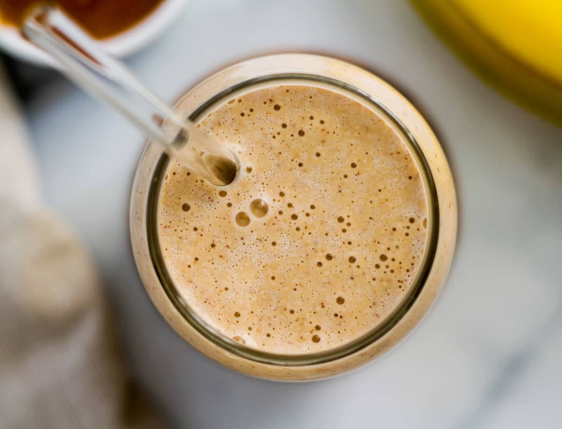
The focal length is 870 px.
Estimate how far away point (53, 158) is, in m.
0.24
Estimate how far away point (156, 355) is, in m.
0.24
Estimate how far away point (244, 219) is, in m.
0.22
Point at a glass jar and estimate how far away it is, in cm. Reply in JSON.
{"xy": [431, 186], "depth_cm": 22.1}
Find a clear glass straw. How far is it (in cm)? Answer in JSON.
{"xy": [127, 94], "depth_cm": 18.6}
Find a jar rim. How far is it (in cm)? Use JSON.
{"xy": [334, 350], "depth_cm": 22.1}
